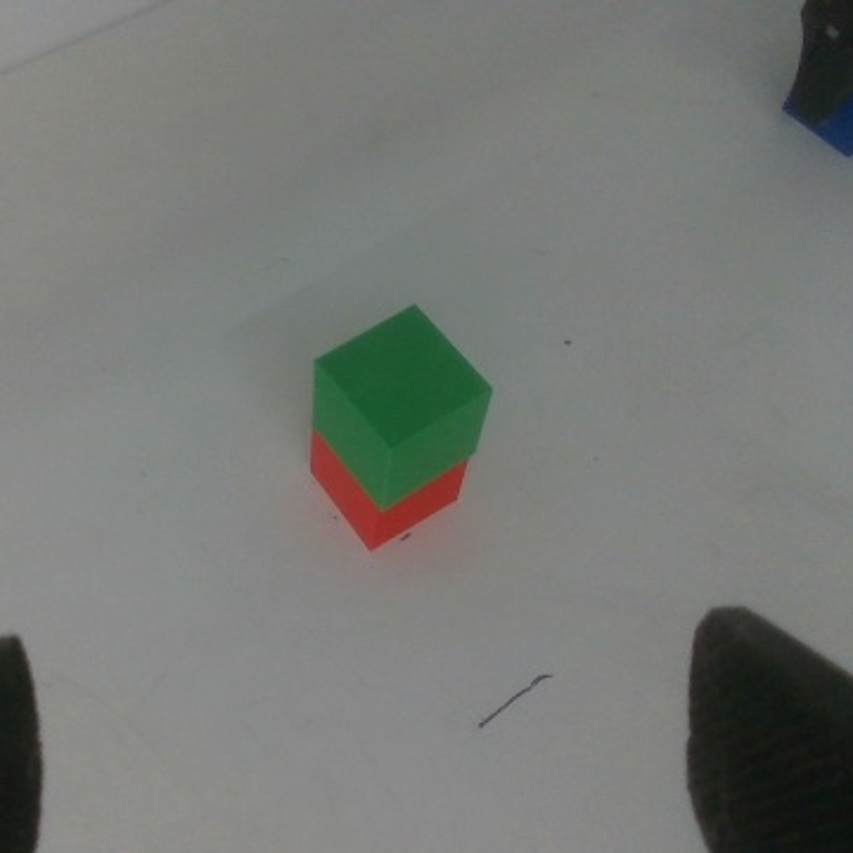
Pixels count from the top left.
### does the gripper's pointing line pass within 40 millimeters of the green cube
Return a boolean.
False

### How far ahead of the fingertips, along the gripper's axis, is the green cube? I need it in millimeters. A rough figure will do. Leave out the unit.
281

